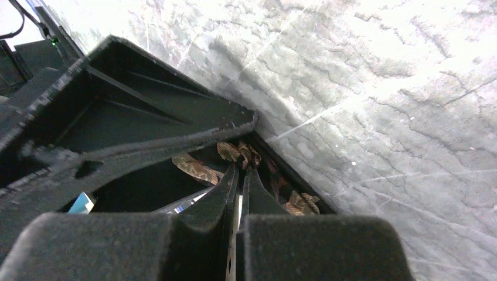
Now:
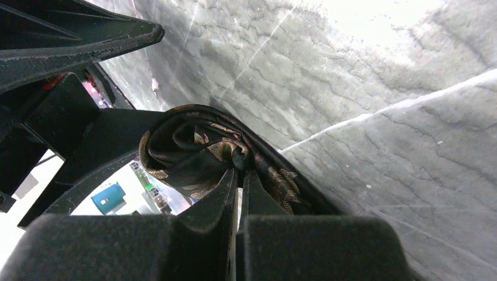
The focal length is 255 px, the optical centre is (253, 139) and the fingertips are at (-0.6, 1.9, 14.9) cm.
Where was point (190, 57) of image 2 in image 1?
[198, 50]
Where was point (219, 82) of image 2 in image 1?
[224, 73]
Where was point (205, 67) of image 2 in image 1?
[212, 59]
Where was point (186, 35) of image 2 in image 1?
[197, 30]
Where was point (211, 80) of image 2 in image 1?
[215, 72]
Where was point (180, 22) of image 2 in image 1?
[192, 17]
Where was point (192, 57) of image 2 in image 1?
[199, 50]
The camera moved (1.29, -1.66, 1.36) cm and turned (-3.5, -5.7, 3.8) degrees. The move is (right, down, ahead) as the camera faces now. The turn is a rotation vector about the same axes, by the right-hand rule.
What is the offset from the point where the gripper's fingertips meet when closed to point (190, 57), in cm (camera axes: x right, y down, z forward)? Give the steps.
In image 1: (198, 50)
Lens distortion: small
Corrected for the turn = (198, 50) rotated by (3.5, 5.7, -3.8) degrees = (217, 37)
Parallax in x = 217 - 190 = 27 px
Pixels from centre = 217 - 253 = -36 px
Depth = (focal length * move right - pixels from centre * move ahead) / parallax = (255 * 1.29 - (-36) * 1.36) / 27 = (328.95 - (-48.96)) / 27 = 377.91 / 27 = 14.0 cm
Right of the camera = (x - centre x) * depth / focal length = (190 - 253) * 14.0 / 255 = -3.5 cm
Down from the camera = (y - centre y) * depth / focal length = (57 - 139) * 14.0 / 255 = -4.5 cm
From the fingertips = (right, down, depth) - fingertips = (-3.5, -4.5, 14.0) - (-0.6, 1.9, 14.9) = (-2.9, -6.4, -0.9) cm
Between the fingers? no
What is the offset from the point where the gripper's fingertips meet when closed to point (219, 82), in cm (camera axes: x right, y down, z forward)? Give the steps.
In image 1: (224, 73)
Lens distortion: small
Corrected for the turn = (224, 73) rotated by (3.5, 5.7, -3.8) degrees = (244, 58)
Parallax in x = 244 - 219 = 25 px
Pixels from centre = 244 - 253 = -9 px
Depth = (focal length * move right - pixels from centre * move ahead) / parallax = (255 * 1.29 - (-9) * 1.36) / 25 = (328.95 - (-12.24)) / 25 = 341.19 / 25 = 13.6 cm
Right of the camera = (x - centre x) * depth / focal length = (219 - 253) * 13.6 / 255 = -1.8 cm
Down from the camera = (y - centre y) * depth / focal length = (82 - 139) * 13.6 / 255 = -3.0 cm
From the fingertips = (right, down, depth) - fingertips = (-1.8, -3.0, 13.6) - (-0.6, 1.9, 14.9) = (-1.2, -4.9, -1.3) cm
Between the fingers? no
